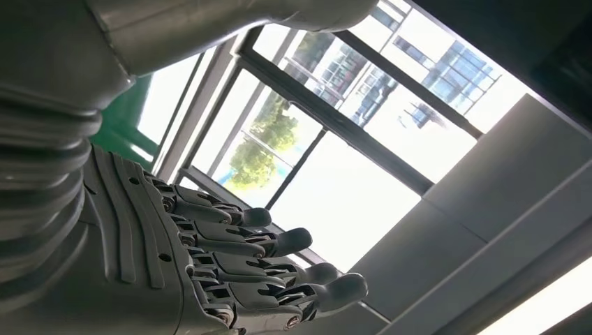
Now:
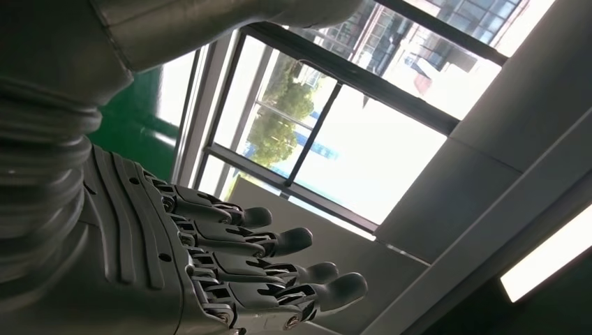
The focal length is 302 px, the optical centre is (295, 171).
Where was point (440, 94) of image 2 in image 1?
[419, 155]
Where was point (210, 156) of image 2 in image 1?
[184, 178]
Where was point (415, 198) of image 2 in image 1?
[383, 251]
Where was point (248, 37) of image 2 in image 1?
[243, 70]
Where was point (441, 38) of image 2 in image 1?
[423, 102]
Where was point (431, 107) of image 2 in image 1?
[409, 167]
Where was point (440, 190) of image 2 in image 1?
[408, 247]
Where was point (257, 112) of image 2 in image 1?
[242, 137]
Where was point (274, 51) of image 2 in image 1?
[266, 86]
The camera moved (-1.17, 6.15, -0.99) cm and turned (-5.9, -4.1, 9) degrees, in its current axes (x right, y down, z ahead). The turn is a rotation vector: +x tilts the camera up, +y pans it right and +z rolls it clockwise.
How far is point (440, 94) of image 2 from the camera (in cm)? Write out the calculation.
In image 1: (419, 155)
Lens distortion: small
Corrected for the turn = (419, 155) rotated by (5.9, 4.1, -9) degrees = (440, 101)
Parallax in y = 101 - 94 = 7 px, too small to triangulate
Depth ≈ 249.2 cm
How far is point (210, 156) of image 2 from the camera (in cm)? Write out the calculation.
In image 1: (184, 178)
Lens distortion: small
Corrected for the turn = (184, 178) rotated by (5.9, 4.1, -9) degrees = (208, 162)
Parallax in y = 162 - 156 = 6 px, too small to triangulate
Depth ≈ 331.8 cm
